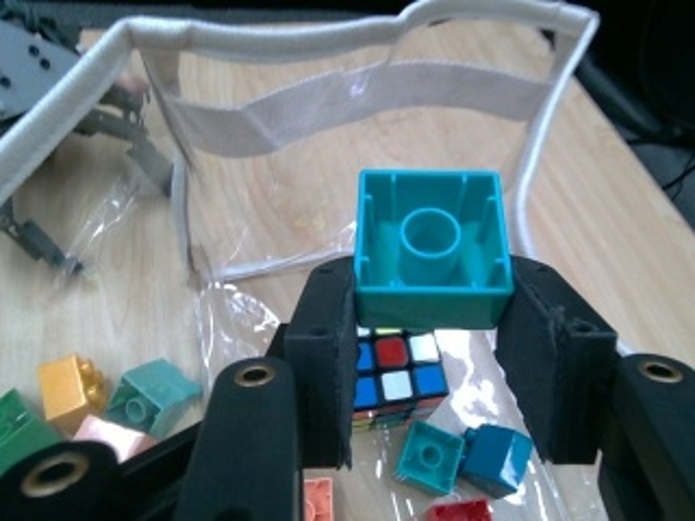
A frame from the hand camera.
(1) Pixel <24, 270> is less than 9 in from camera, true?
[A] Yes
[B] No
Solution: [B]
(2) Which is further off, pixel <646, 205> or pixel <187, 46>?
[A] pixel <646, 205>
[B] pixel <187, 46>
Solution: [A]
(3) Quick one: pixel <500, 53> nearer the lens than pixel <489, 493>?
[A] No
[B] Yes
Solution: [A]
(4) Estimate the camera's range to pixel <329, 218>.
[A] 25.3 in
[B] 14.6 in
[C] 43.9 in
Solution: [B]
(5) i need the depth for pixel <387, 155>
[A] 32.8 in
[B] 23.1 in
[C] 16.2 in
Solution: [C]
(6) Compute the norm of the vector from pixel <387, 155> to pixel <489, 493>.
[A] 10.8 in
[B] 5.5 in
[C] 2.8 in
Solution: [A]
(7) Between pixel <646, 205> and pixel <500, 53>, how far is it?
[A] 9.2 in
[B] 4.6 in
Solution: [A]
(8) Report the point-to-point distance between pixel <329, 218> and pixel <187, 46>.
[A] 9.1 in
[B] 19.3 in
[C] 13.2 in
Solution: [A]
